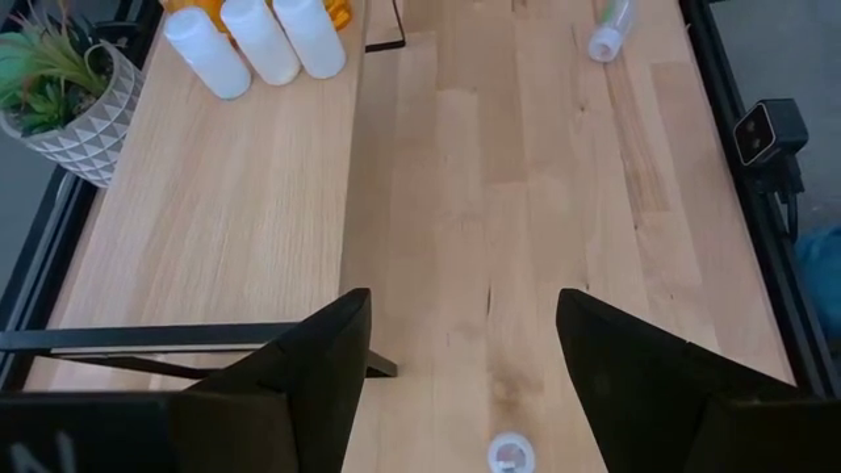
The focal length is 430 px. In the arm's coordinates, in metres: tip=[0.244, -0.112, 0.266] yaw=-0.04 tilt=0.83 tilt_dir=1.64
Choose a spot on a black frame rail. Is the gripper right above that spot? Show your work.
Black frame rail: at (812, 368)
Going straight down, the gripper lands at: (478, 412)
Error right in the picture ≈ 0.257 m
Error up in the picture ≈ 0.026 m
Picture right, in the arm's axes = (cos(yaw), sin(yaw)) = (cos(-0.04), sin(-0.04)) = (0.999, -0.040)
Picture up, in the arm's axes = (-sin(yaw), cos(yaw)) = (0.040, 0.999)
Move = error right * picture right + error up * picture up = 0.257 * (0.999, -0.040) + 0.026 * (0.040, 0.999) = (0.258, 0.016) m
Goal = tip + move = (0.244, -0.112) + (0.258, 0.016) = (0.502, -0.096) m
Distance to move = sqrt(0.258^2 + 0.016^2) = 0.258 m
Lined up (within 0.02 m)? 0.258 >= 0.02, so no
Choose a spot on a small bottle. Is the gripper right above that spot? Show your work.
Small bottle: at (197, 40)
Going straight down, the gripper lands at: (478, 412)
Error right in the picture ≈ -0.178 m
Error up in the picture ≈ 0.226 m
Picture right, in the arm's axes = (cos(yaw), sin(yaw)) = (cos(-0.04), sin(-0.04)) = (0.999, -0.040)
Picture up, in the arm's axes = (-sin(yaw), cos(yaw)) = (0.040, 0.999)
Move = error right * picture right + error up * picture up = -0.178 * (0.999, -0.040) + 0.226 * (0.040, 0.999) = (-0.169, 0.233) m
Goal = tip + move = (0.244, -0.112) + (-0.169, 0.233) = (0.075, 0.121) m
Distance to move = sqrt((-0.169)^2 + 0.233^2) = 0.288 m
Lined up (within 0.02 m)? 0.288 >= 0.02, so no
